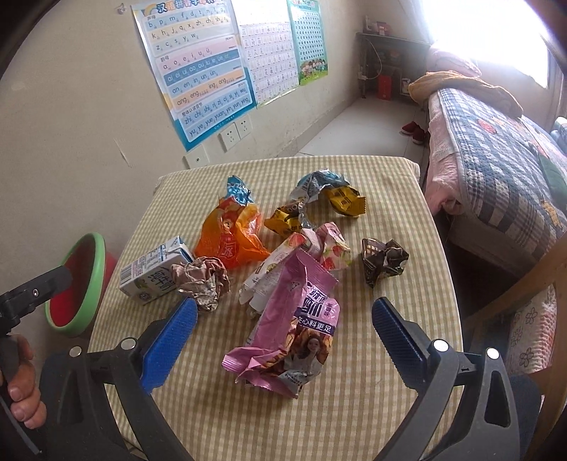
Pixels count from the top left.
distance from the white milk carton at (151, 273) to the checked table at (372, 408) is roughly 11.6 inches
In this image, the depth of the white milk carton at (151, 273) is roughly 9.3 inches.
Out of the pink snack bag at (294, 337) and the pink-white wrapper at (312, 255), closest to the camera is the pink snack bag.
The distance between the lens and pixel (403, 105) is 63.4 inches.
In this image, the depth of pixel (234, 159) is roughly 34.1 inches.
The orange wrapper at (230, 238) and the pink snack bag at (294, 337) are 5.9 inches apart.
